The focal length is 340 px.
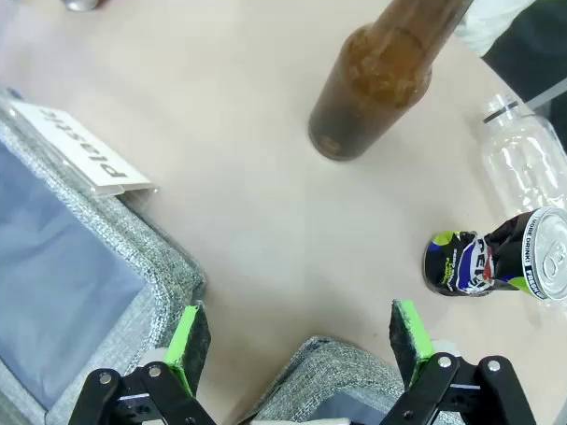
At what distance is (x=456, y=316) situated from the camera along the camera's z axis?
0.270 metres

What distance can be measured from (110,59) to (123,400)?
0.291 m

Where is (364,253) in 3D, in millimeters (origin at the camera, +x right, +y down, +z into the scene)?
(65, 33, 267)

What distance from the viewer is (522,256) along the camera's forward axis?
0.516 feet

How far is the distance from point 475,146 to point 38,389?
18.30 inches

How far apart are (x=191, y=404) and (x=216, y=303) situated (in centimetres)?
17.3

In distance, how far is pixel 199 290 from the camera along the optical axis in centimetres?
23.9

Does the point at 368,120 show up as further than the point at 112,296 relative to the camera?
No

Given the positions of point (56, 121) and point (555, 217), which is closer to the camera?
point (555, 217)

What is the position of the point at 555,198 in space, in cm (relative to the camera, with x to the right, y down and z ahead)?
(31.6, -1.9, 30.7)

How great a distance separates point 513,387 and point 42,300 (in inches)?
11.97

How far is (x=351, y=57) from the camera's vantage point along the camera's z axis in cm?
16.7

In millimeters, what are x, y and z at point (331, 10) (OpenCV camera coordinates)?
(47, -204, 299)

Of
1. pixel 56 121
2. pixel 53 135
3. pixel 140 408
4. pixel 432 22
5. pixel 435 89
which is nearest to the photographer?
pixel 140 408

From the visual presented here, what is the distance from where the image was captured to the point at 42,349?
8.49 inches

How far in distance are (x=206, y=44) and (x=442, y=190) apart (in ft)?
0.822

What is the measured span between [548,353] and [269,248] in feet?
1.117

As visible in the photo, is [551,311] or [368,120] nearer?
[368,120]

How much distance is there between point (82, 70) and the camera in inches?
10.20

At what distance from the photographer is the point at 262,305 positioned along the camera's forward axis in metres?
0.251

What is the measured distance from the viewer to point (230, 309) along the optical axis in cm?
24.7

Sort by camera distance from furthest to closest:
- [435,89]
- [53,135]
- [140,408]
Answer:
[435,89]
[53,135]
[140,408]

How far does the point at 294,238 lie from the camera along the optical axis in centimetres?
26.2
